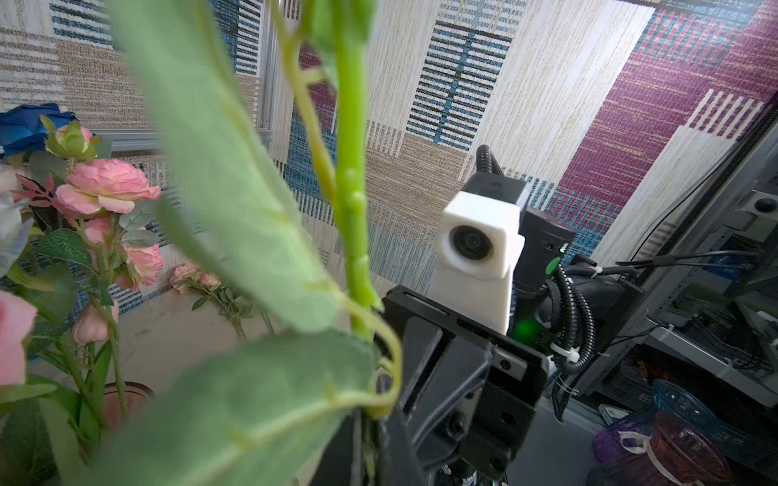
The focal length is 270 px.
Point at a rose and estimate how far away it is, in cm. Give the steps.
Pixel: (106, 184)
Edge pixels: (107, 159), (108, 210)
Apparent size = sqrt((108 - 107)^2 + (210 - 159)^2) = 51 px
Real size: about 4.5 cm
Depth = focal length * real size / apparent size = 270 * 4.5 / 51 = 23.8 cm
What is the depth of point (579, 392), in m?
0.710
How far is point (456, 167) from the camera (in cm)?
65.7
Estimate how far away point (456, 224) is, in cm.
13.5
